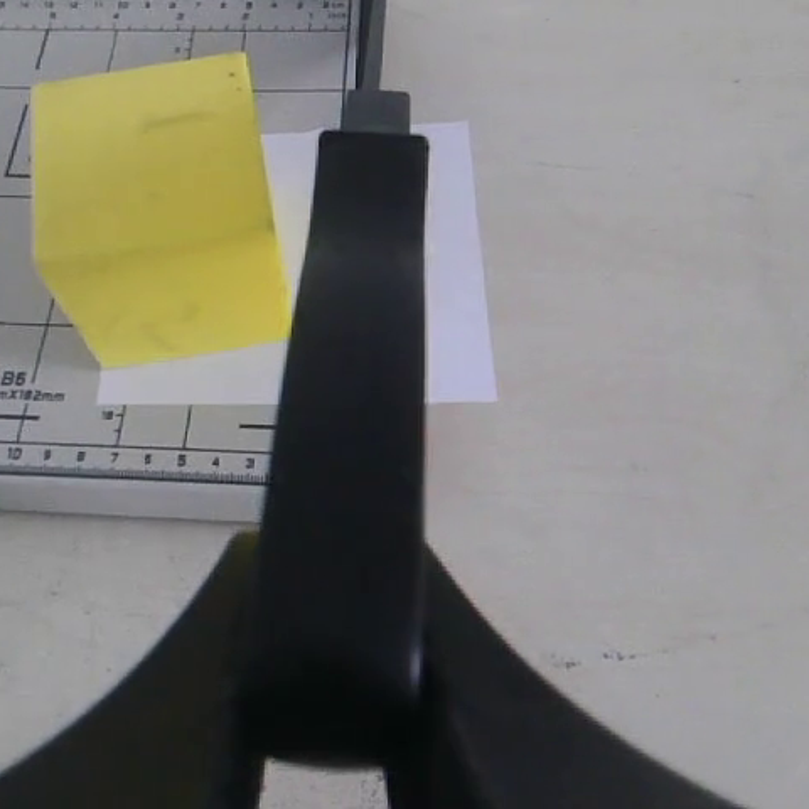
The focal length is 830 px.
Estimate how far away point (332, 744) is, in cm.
7.8
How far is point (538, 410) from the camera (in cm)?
28.2
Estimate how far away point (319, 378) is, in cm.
10.1
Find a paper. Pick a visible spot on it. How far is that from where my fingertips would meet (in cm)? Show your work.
Where the fingertips would meet: at (321, 590), depth ≈ 12.0 cm
Paper: at (154, 235), depth ≈ 20.6 cm
Ahead = object depth − fingertip depth = 20.6 − 12.0 = 8.6 cm
Right of the fingertips ≈ -4.2 cm
Down from the fingertips ≈ -6.5 cm
Total distance = √(ahead² + right² + down²) = √(8.6² + (-4.2)² + (-6.5)²) = 11.6 cm
